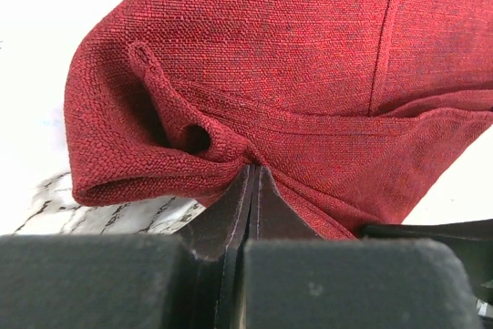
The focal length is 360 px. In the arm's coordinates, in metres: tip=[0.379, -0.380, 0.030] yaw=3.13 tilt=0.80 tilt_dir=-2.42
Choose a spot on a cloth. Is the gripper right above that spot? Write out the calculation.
Cloth: at (325, 46)
Spot straight below the gripper: (245, 167)
Offset right in the picture ≈ 0.043 m
Offset up in the picture ≈ 0.048 m
Picture right, in the arm's axes = (cos(yaw), sin(yaw)) = (cos(3.13), sin(3.13)) = (-1.000, 0.012)
Picture up, in the arm's axes = (-sin(yaw), cos(yaw)) = (-0.012, -1.000)
Move = offset right × picture right + offset up × picture up = 0.043 × (-1.000, 0.012) + 0.048 × (-0.012, -1.000) = (-0.044, -0.047) m
Goal = tip + move = (0.379, -0.380) + (-0.044, -0.047) = (0.335, -0.427) m
Distance to move = √((-0.044)² + (-0.047)²) = 0.064 m
Lined up (within 0.02 m)? 0.064 ≥ 0.02, so no
